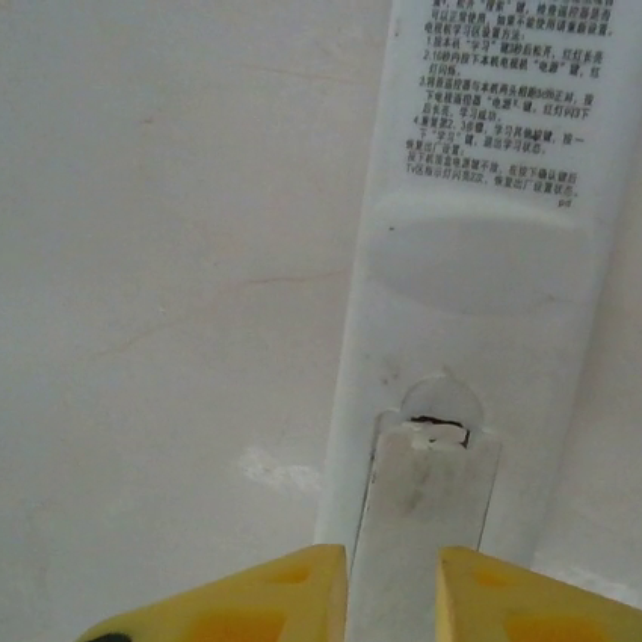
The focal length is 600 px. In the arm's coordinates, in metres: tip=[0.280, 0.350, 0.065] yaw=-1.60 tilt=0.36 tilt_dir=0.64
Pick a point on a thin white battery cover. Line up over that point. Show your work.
Thin white battery cover: pixel (417, 514)
Where the gripper would land: (421, 506)
Error right in the image: about -0.001 m
Error up in the image: about -0.002 m
Image right, in the arm's axes = (cos(yaw), sin(yaw)) = (cos(-1.60), sin(-1.60)) = (-0.029, -1.000)
Image up, in the arm's axes = (-sin(yaw), cos(yaw)) = (1.000, -0.029)
Move = error right * image right + error up * image up = -0.001 * (-0.029, -1.000) + (-0.002) * (1.000, -0.029) = (-0.002, 0.001) m
Goal = tip + move = (0.280, 0.350) + (-0.002, 0.001) = (0.278, 0.351) m
Distance to move = sqrt((-0.002)^2 + 0.001^2) = 0.002 m
Lined up already (within 0.02 m)? 0.002 < 0.02, so yes
